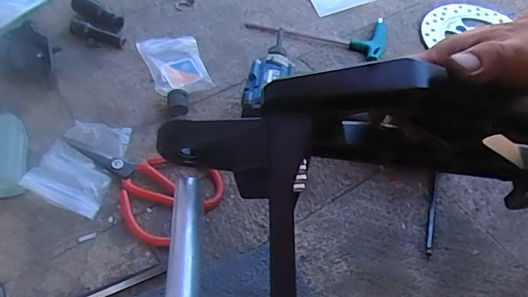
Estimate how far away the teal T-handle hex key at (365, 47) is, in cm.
68.9
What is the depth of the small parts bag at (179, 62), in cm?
62.0
